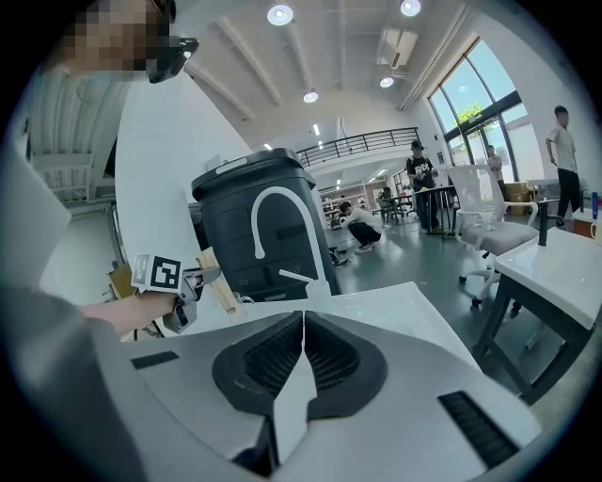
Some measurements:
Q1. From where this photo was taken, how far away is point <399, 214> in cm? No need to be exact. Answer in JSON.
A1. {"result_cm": 376}

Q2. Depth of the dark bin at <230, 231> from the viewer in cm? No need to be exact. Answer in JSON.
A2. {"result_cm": 55}

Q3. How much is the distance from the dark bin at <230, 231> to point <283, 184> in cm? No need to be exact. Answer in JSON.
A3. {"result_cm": 29}

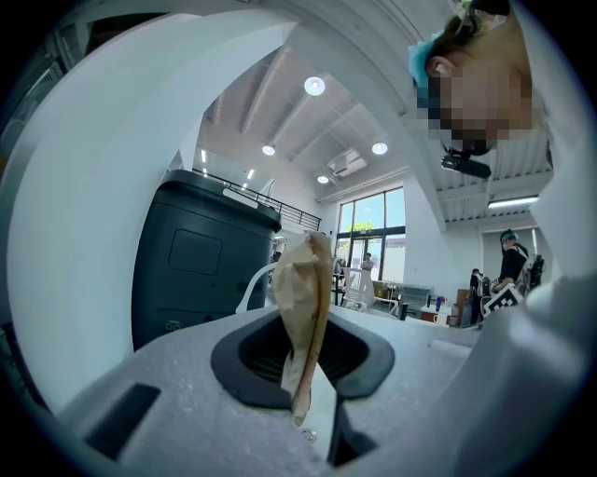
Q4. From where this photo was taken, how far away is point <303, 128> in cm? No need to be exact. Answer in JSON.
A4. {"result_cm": 427}

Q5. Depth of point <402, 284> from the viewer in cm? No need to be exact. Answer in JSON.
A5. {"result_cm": 363}

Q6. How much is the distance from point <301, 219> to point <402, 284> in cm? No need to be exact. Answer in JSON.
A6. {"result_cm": 479}

